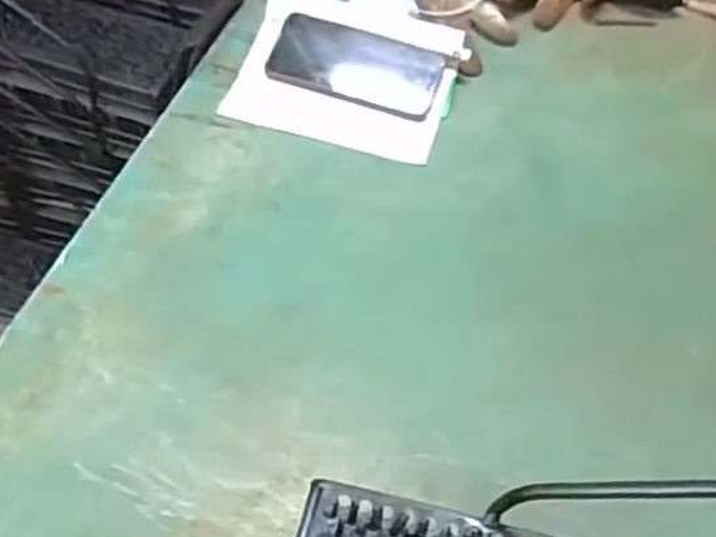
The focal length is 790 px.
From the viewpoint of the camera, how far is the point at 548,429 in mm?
534

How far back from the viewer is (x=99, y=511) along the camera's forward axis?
1.550 feet

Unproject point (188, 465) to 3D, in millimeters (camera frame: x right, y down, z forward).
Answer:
(-108, 125, 499)

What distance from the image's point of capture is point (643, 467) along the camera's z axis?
519 millimetres

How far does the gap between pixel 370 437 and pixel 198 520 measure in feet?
0.395

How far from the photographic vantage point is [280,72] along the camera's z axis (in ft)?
2.514

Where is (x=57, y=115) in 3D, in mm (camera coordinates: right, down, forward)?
(-443, -226, 1161)

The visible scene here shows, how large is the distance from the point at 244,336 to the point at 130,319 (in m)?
0.084

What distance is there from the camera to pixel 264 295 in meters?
0.590

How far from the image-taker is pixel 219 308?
58.0 cm

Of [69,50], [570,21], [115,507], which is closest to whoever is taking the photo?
[115,507]

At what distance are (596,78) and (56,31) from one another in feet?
2.410

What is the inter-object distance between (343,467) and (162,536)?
11.7 cm

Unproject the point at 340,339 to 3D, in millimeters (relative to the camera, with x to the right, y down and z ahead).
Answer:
(-13, 51, 567)

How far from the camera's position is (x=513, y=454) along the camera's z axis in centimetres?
51.6

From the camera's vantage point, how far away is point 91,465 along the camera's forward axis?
0.493 m

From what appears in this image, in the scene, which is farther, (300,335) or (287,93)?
(287,93)

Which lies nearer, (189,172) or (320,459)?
(320,459)

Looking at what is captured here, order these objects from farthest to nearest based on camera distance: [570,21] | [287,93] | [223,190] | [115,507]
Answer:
[570,21] → [287,93] → [223,190] → [115,507]

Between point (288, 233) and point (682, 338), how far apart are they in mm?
316

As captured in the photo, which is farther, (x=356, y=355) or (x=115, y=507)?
(x=356, y=355)

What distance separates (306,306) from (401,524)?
21.3 centimetres

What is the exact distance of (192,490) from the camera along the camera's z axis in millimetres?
488
